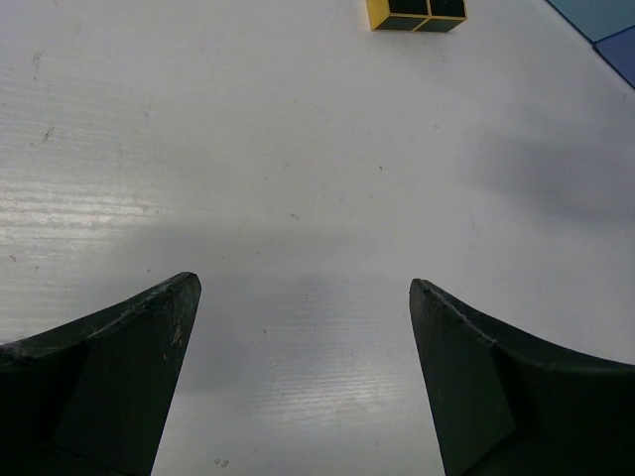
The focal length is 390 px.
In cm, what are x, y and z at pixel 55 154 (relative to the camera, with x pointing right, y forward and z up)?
(-13.7, 20.2, 4.6)

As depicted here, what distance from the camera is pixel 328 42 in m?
0.269

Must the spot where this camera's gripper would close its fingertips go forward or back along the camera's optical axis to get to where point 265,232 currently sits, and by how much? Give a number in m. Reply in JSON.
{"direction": "forward", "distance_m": 0.100}

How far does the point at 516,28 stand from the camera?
0.348m

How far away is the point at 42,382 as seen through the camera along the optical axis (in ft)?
0.219

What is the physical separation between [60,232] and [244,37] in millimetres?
158

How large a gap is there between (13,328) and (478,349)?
0.717ft

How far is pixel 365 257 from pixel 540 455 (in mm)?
216

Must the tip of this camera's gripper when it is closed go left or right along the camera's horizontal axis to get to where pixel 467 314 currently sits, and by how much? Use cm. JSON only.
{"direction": "right", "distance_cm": 4.6}

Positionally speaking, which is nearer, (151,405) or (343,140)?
(151,405)

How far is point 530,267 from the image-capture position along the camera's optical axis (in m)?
0.355

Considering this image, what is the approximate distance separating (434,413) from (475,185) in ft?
0.819

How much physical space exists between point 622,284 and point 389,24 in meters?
0.371

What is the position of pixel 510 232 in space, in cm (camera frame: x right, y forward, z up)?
(17.1, 34.4, 0.8)

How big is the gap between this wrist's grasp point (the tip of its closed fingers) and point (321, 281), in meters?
0.117

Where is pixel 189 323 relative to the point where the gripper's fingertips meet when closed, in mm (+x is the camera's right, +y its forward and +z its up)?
(-41, -7, -13)

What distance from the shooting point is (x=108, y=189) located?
0.696 ft

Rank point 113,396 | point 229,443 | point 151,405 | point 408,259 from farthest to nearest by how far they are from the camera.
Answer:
1. point 408,259
2. point 229,443
3. point 151,405
4. point 113,396

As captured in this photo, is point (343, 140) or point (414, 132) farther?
point (414, 132)

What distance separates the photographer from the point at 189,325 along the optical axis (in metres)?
0.143

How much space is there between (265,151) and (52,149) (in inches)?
4.57

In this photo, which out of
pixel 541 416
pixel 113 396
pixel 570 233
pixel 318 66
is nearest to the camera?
pixel 541 416

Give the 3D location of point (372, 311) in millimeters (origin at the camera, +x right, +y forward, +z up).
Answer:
(40, 283, -51)

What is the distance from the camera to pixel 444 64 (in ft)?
1.025

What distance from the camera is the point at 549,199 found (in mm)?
366

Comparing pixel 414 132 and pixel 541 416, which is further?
pixel 414 132

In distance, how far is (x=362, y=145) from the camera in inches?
11.02
